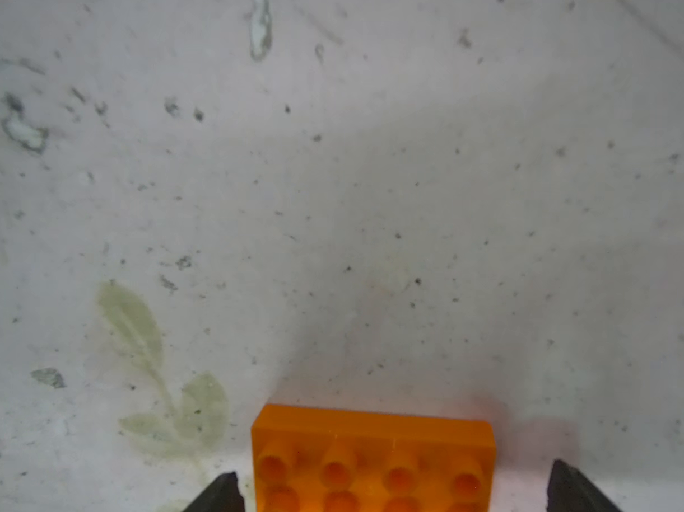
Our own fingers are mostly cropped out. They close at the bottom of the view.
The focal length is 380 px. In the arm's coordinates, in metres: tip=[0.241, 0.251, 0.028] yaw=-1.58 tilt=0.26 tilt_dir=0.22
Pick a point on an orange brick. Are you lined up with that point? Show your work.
Orange brick: pixel (372, 475)
Spot straight below the gripper: (396, 492)
Offset right in the picture ≈ -0.006 m
Offset up in the picture ≈ 0.003 m
Picture right, in the arm's axes = (cos(yaw), sin(yaw)) = (cos(-1.58), sin(-1.58)) = (-0.009, -1.000)
Picture up, in the arm's axes = (-sin(yaw), cos(yaw)) = (1.000, -0.009)
Move = offset right * picture right + offset up * picture up = -0.006 * (-0.009, -1.000) + 0.003 * (1.000, -0.009) = (0.003, 0.006) m
Target = tip + move = (0.241, 0.251) + (0.003, 0.006) = (0.244, 0.257) m
Distance to move = sqrt(0.003^2 + 0.006^2) = 0.007 m
Lined up (within 0.02 m)? 0.007 < 0.02, so yes
